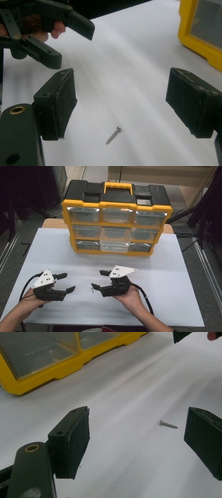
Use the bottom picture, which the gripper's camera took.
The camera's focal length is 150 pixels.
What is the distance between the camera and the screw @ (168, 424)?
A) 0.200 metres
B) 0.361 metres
A
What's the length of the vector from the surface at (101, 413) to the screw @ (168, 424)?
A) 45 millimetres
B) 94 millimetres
B
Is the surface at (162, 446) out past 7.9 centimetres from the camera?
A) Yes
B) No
A
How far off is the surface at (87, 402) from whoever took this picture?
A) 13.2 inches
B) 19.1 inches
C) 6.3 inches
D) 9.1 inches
D
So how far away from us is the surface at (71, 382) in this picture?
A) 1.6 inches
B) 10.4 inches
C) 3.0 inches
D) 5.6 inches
B
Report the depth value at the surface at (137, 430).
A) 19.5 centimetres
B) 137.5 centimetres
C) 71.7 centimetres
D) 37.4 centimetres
A
